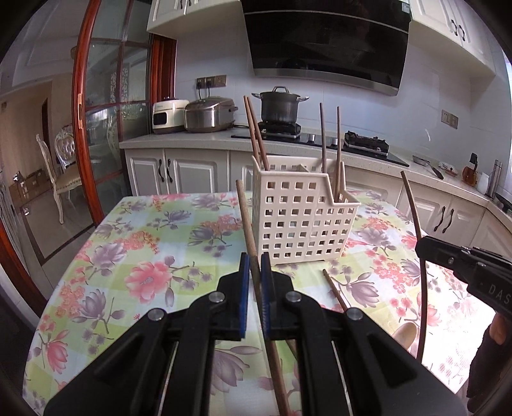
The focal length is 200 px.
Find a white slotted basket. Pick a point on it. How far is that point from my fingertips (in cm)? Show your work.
Where the fingertips would meet: pixel (254, 262), depth ≈ 13.1 cm
White slotted basket: pixel (299, 223), depth ≈ 25.5 cm
Forward = object depth − fingertip depth = 25.5 − 13.1 = 12.4 cm
Right of the fingertips ≈ 5.9 cm
Down from the fingertips ≈ -1.8 cm
Total distance = √(forward² + right² + down²) = √(12.4² + 5.9² + (-1.8)²) = 13.8 cm
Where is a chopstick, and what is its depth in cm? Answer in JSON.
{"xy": [274, 364], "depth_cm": 9.1}
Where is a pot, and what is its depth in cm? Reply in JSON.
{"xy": [280, 106], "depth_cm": 85.2}
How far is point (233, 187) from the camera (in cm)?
89.1
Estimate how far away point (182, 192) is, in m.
1.008
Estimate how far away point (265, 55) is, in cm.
89.6
